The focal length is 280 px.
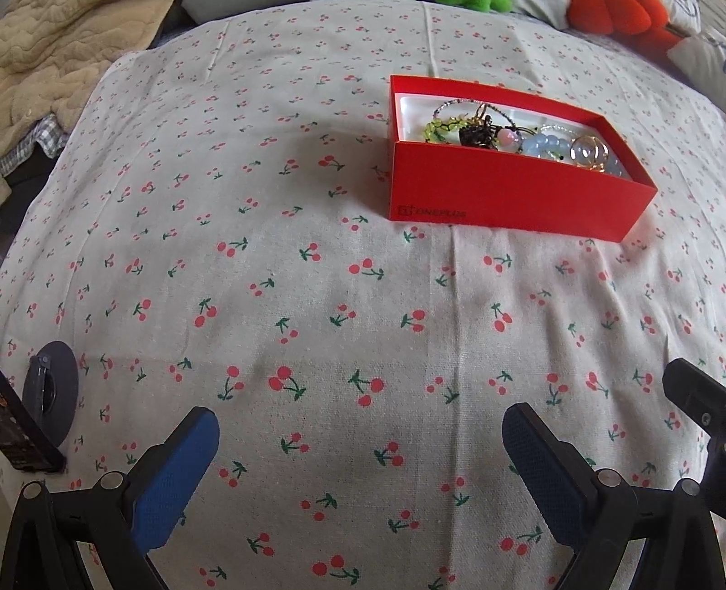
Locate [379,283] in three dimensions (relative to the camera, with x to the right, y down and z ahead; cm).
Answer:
(0.9, -0.6, 17.8)

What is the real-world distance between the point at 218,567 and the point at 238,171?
25.0 centimetres

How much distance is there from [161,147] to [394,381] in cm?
31.4

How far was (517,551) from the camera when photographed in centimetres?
9.9

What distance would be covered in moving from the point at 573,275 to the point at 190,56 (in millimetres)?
590

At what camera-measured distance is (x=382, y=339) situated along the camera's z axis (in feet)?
0.525

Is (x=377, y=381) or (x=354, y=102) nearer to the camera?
(x=377, y=381)

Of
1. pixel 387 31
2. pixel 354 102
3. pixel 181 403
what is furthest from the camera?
pixel 387 31

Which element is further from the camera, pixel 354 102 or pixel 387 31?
pixel 387 31

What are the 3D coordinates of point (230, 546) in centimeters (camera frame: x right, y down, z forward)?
(-5.8, 11.0, 10.6)

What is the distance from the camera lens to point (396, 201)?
0.189 metres

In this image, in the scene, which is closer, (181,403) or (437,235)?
(181,403)

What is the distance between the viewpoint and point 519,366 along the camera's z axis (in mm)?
149

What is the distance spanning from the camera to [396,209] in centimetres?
19.3

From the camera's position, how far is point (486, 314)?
16.6cm

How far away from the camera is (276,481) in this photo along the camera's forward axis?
0.405 feet

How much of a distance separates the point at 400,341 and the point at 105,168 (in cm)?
37.0

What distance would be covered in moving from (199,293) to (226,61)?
0.402m

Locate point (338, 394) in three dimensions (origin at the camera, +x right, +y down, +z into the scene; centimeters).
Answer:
(-1.1, 4.4, 14.4)

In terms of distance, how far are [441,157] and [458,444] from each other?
5.47 inches

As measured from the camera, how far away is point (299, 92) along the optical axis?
29.1cm

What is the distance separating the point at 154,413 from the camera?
0.142m

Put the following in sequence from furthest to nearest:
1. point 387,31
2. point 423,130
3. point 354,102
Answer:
point 387,31
point 354,102
point 423,130
